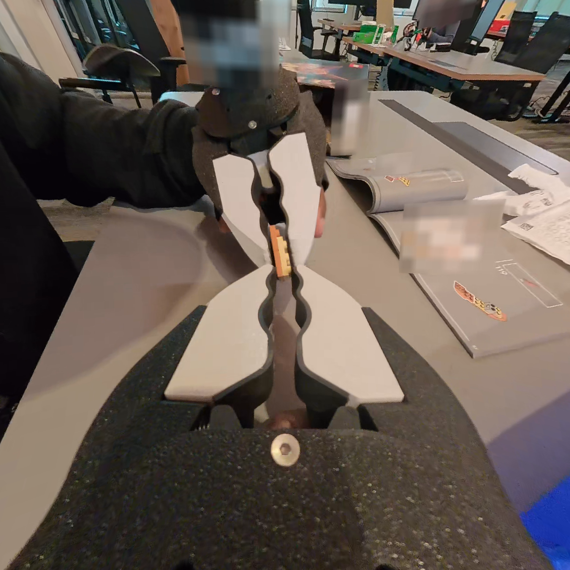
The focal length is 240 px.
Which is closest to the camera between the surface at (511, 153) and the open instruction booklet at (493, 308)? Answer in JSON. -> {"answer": "open instruction booklet at (493, 308)"}
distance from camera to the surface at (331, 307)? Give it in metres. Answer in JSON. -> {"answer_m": 0.095}
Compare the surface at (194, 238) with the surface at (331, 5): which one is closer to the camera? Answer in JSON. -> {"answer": "surface at (194, 238)"}
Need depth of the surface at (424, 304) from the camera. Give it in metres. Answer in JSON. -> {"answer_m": 0.220}
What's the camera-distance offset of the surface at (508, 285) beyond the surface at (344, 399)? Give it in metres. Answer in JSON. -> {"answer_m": 0.171}
